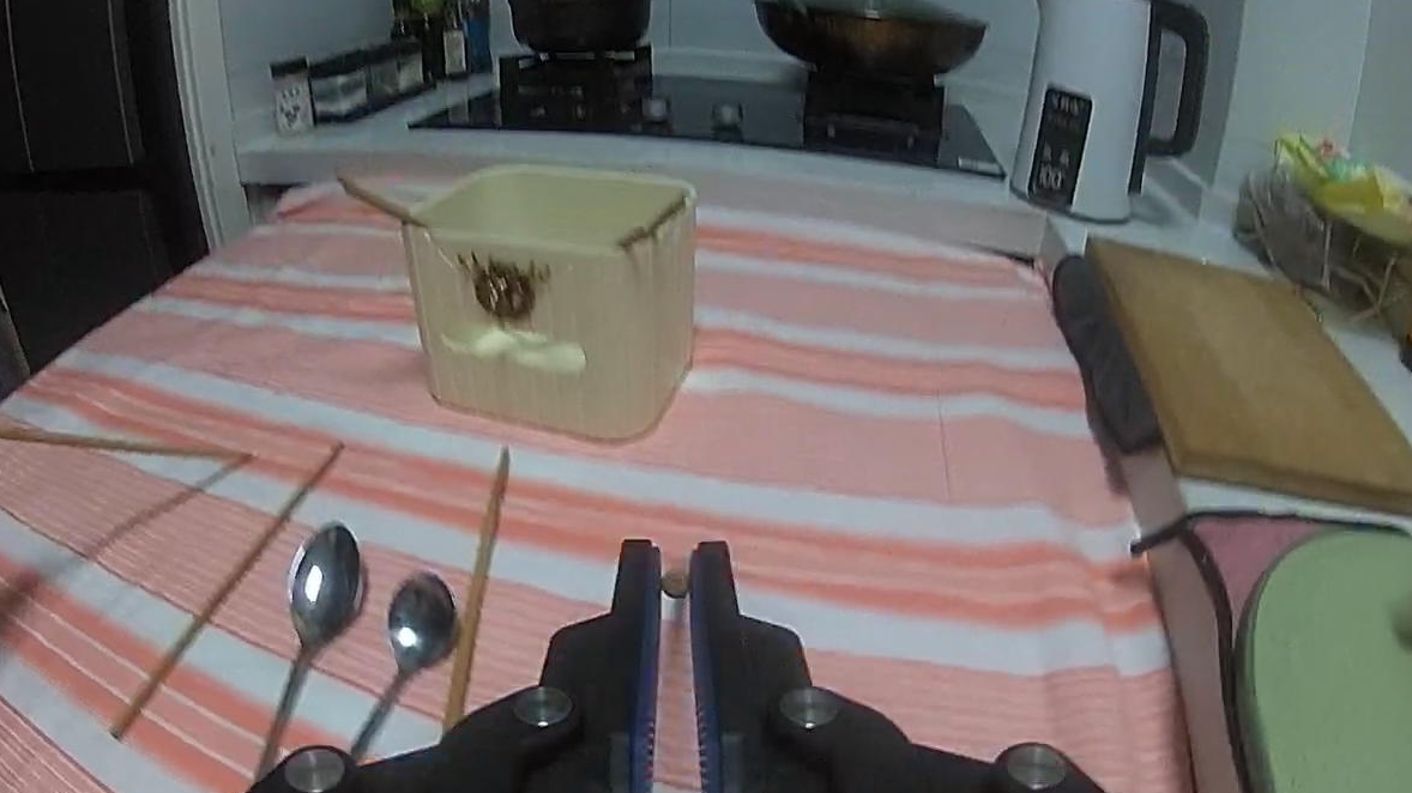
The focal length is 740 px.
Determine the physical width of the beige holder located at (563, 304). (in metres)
~0.171 metres
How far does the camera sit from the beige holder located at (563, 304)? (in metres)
~0.397 metres
